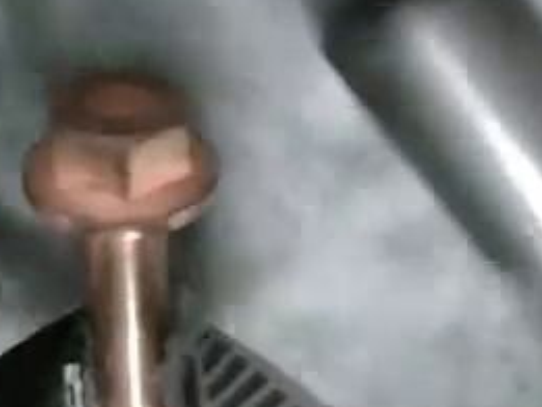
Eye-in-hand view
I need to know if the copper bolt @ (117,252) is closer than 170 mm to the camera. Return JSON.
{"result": true}

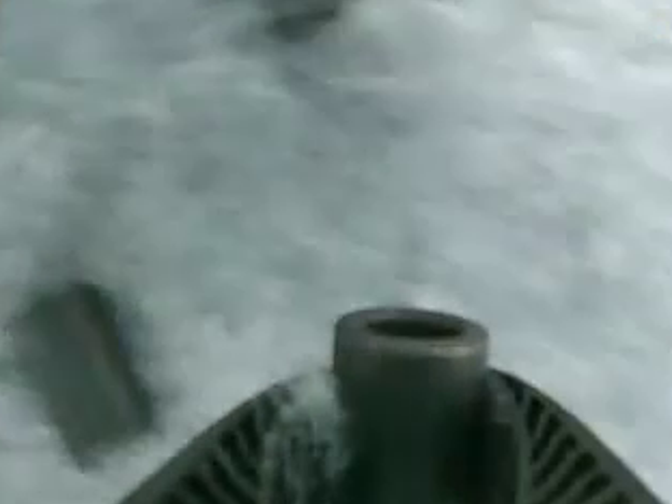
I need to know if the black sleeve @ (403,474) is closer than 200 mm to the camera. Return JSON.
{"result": true}

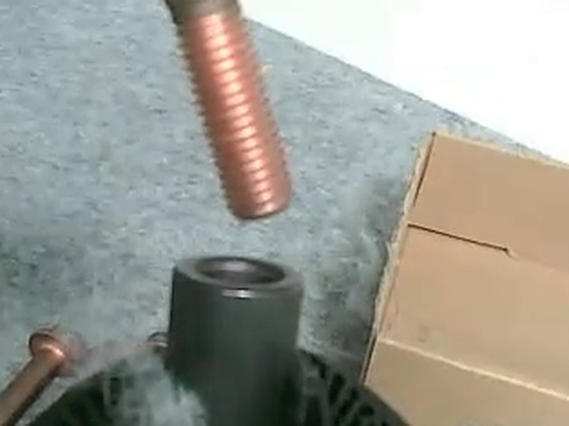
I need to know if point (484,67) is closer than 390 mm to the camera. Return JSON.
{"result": false}

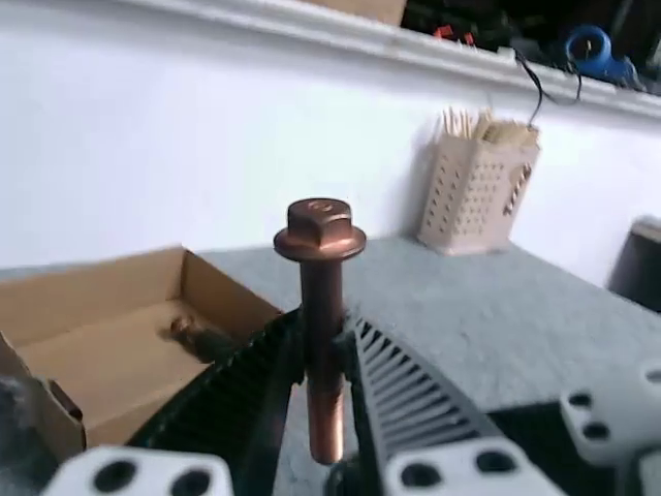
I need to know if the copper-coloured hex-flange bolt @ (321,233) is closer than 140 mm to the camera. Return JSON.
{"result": true}

